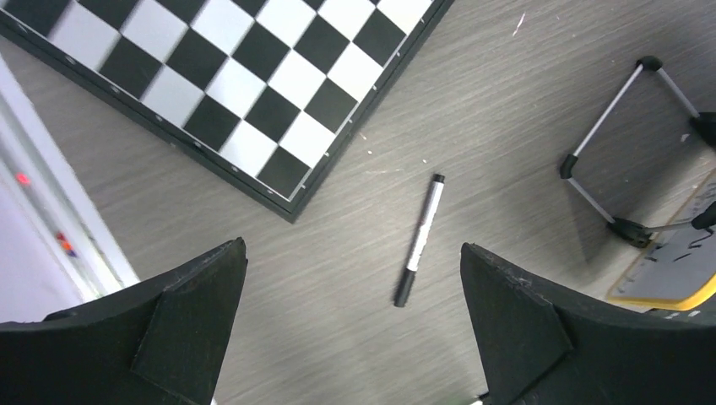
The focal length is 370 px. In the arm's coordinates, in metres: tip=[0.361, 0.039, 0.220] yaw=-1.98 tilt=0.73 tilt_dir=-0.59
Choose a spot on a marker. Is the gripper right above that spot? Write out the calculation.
Marker: at (438, 179)
Spot straight below the gripper: (321, 191)
Gap right in the picture ≈ 0.117 m
Gap up in the picture ≈ 0.010 m
Picture right, in the arm's axes = (cos(yaw), sin(yaw)) = (cos(-1.98), sin(-1.98)) = (-0.398, -0.917)
Picture up, in the arm's axes = (-sin(yaw), cos(yaw)) = (0.917, -0.398)
Move = gap right × picture right + gap up × picture up = 0.117 × (-0.398, -0.917) + 0.010 × (0.917, -0.398) = (-0.037, -0.111) m
Goal = tip + move = (0.361, 0.039) + (-0.037, -0.111) = (0.324, -0.072) m
Distance to move = √((-0.037)² + (-0.111)²) = 0.117 m
Lined up (within 0.02 m)? 0.117 ≥ 0.02, so no
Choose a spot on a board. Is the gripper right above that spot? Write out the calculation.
Board: at (254, 79)
Spot straight below the gripper: (321, 191)
Gap right in the picture ≈ -0.055 m
Gap up in the picture ≈ 0.097 m
Picture right, in the arm's axes = (cos(yaw), sin(yaw)) = (cos(-1.98), sin(-1.98)) = (-0.398, -0.917)
Picture up, in the arm's axes = (-sin(yaw), cos(yaw)) = (0.917, -0.398)
Move = gap right × picture right + gap up × picture up = -0.055 × (-0.398, -0.917) + 0.097 × (0.917, -0.398) = (0.111, 0.012) m
Goal = tip + move = (0.361, 0.039) + (0.111, 0.012) = (0.472, 0.051) m
Distance to move = √(0.111² + 0.012²) = 0.112 m
Lined up (within 0.02 m)? 0.112 ≥ 0.02, so no
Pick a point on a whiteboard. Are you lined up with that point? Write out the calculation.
Whiteboard: at (667, 282)
Spot straight below the gripper: (321, 191)
Gap right in the picture ≈ 0.257 m
Gap up in the picture ≈ -0.061 m
Picture right, in the arm's axes = (cos(yaw), sin(yaw)) = (cos(-1.98), sin(-1.98)) = (-0.398, -0.917)
Picture up, in the arm's axes = (-sin(yaw), cos(yaw)) = (0.917, -0.398)
Move = gap right × picture right + gap up × picture up = 0.257 × (-0.398, -0.917) + (-0.061) × (0.917, -0.398) = (-0.158, -0.211) m
Goal = tip + move = (0.361, 0.039) + (-0.158, -0.211) = (0.203, -0.172) m
Distance to move = √((-0.158)² + (-0.211)²) = 0.264 m
Lined up (within 0.02 m)? 0.264 ≥ 0.02, so no
